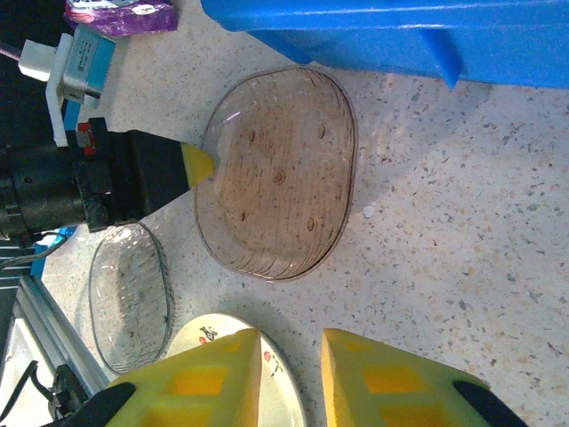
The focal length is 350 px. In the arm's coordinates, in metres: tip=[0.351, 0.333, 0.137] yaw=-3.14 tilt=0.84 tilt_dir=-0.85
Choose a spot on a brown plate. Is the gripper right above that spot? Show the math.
Brown plate: at (280, 173)
Going straight down, the gripper lands at: (422, 303)
Offset right in the picture ~ -0.096 m
Offset up in the picture ~ 0.088 m
Picture right, in the arm's axes = (cos(yaw), sin(yaw)) = (cos(-3.14), sin(-3.14)) = (-1.000, -0.002)
Picture up, in the arm's axes = (-sin(yaw), cos(yaw)) = (0.002, -1.000)
Move = offset right * picture right + offset up * picture up = -0.096 * (-1.000, -0.002) + 0.088 * (0.002, -1.000) = (0.096, -0.088) m
New position = tip + move = (0.351, 0.333) + (0.096, -0.088) = (0.447, 0.245) m
Distance to move = sqrt(0.096**2 + (-0.088)**2) = 0.130 m
Lined up (within 0.02 m)? 0.130 >= 0.02, so no
